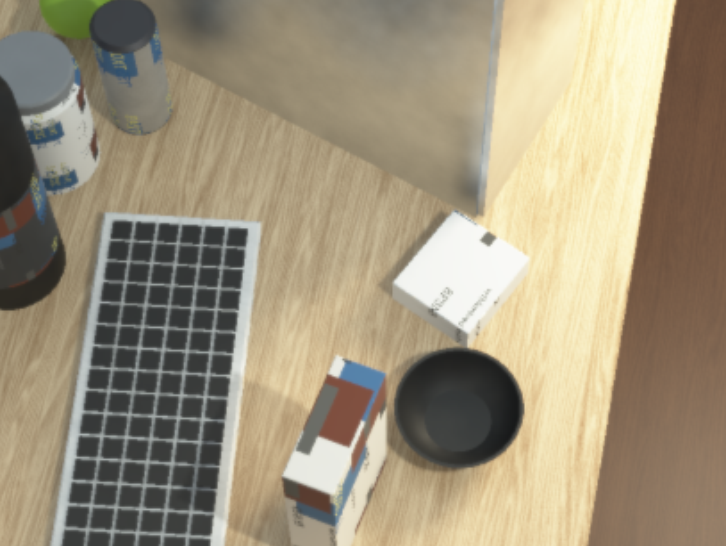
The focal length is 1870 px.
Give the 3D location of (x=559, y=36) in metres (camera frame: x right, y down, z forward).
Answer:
(0.157, -0.189, 1.493)

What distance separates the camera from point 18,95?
4.779 ft

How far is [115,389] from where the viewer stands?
1482mm

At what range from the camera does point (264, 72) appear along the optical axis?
5.107ft

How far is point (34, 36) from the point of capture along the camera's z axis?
1481mm

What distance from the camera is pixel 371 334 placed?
1.517 m

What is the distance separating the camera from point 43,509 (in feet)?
4.772

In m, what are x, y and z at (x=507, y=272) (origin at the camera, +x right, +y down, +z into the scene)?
(0.117, -0.001, 1.507)

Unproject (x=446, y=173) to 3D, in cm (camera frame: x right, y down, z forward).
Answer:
(6.9, -8.1, 152.8)

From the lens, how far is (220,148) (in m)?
1.596

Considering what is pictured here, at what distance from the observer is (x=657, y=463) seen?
2.328 m

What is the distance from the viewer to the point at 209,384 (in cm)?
148.1
